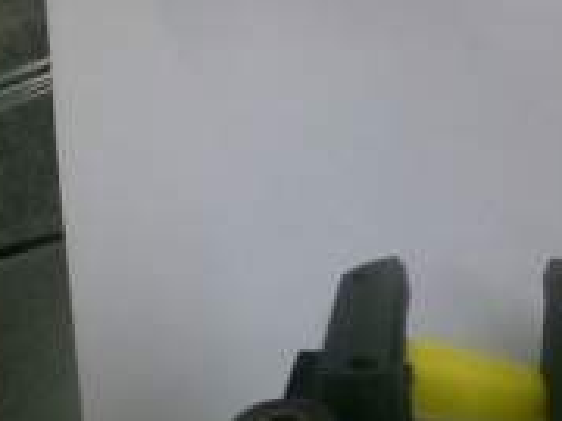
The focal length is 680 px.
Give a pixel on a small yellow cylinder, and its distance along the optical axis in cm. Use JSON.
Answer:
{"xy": [473, 385], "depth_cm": 8.4}

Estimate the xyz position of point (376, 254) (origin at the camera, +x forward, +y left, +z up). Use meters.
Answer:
(0.127, -0.018, -0.008)

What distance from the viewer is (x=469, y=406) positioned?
0.284 ft

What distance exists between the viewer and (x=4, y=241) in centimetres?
120.4

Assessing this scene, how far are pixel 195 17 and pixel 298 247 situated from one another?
7.8 centimetres

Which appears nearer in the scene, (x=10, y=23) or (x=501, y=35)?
(x=501, y=35)

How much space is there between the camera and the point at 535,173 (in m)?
0.127

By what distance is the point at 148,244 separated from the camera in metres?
0.144

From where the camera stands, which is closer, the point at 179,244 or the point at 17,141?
the point at 179,244

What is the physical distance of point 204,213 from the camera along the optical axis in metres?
0.145

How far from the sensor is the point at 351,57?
6.24 inches

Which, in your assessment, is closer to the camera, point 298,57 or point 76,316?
point 76,316

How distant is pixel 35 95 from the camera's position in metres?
1.407

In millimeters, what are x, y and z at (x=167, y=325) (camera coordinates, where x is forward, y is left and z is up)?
(132, 21, -22)

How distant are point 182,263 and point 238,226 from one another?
0.013m

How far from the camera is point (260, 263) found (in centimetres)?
13.4

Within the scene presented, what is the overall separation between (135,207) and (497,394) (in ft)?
0.304

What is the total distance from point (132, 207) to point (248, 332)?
0.042 metres
